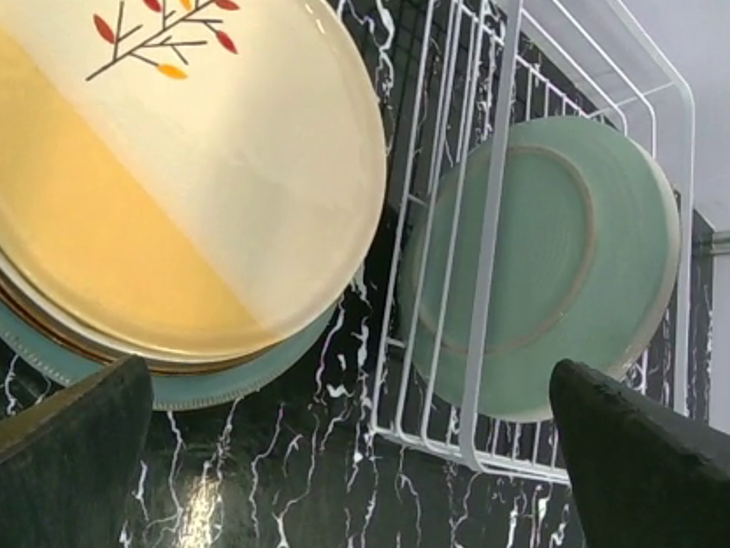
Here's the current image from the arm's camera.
Tell me the distance between the camera and the spot at pixel (616, 439).
roughly 11.2 cm
distance camera the spot at pixel (167, 496)
roughly 37.3 cm
Estimate, in the real 3D scene, the distance from the spot at pixel (544, 362) to the spot at pixel (167, 496).
roughly 22.2 cm
